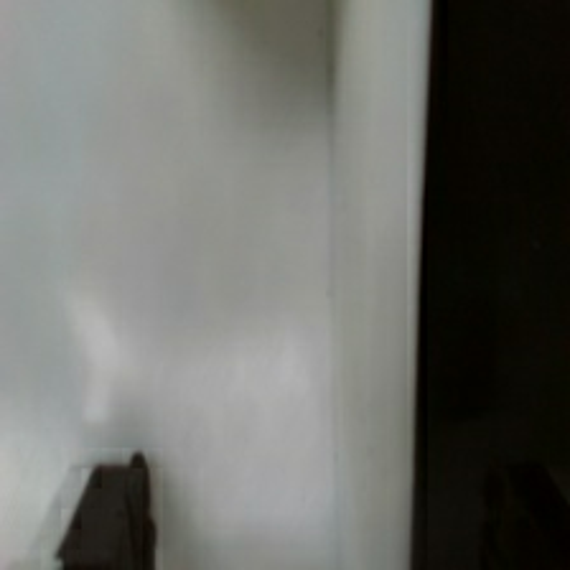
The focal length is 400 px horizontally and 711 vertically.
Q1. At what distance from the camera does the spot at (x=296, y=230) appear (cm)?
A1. 7.8 cm

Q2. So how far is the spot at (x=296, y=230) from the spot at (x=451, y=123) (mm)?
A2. 33 mm

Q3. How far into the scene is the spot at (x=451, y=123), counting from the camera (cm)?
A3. 7.9 cm

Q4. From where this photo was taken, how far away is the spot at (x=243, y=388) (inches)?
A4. 3.3 in

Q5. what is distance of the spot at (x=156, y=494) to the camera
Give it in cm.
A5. 8.7 cm

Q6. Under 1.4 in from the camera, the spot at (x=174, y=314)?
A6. No

